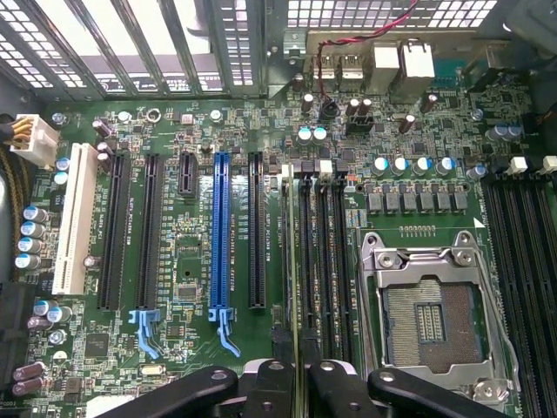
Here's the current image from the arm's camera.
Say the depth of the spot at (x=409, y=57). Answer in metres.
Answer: It's roughly 0.201 m from the lens.
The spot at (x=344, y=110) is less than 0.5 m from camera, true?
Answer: Yes
